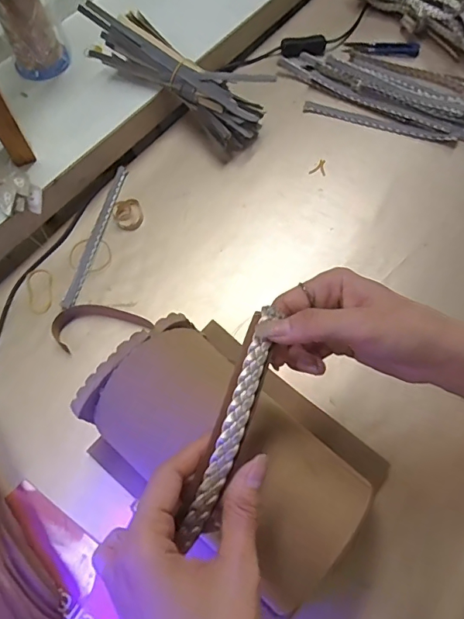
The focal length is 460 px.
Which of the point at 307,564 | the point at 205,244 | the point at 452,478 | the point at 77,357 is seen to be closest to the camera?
the point at 307,564

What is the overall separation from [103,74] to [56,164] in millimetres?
150

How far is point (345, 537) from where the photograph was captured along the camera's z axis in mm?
287

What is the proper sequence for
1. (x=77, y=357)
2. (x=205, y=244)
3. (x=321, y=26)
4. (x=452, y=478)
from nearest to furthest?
(x=452, y=478) < (x=77, y=357) < (x=205, y=244) < (x=321, y=26)

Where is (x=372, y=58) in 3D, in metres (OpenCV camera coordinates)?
(0.190, -0.338, 0.606)

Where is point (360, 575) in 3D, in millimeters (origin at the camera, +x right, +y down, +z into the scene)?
(103, 212, 373)

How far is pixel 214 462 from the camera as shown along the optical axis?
0.254m

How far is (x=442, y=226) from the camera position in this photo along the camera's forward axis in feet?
1.629

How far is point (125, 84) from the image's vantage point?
0.573m

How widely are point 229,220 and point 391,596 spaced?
0.383 m

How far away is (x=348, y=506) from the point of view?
11.74 inches

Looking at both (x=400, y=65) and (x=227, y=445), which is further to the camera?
(x=400, y=65)

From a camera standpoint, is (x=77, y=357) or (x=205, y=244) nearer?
(x=77, y=357)

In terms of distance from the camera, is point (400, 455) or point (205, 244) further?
point (205, 244)

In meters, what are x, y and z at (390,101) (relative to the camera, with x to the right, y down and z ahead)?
(0.197, -0.260, 0.562)

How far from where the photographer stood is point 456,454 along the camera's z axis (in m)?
0.401

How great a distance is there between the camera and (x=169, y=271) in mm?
500

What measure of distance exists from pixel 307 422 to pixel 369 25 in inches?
23.75

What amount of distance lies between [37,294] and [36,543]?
236mm

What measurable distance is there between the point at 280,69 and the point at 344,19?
192mm

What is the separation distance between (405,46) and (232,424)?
0.602 m

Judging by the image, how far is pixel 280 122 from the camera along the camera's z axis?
1.902 ft

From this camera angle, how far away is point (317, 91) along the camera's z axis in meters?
0.588
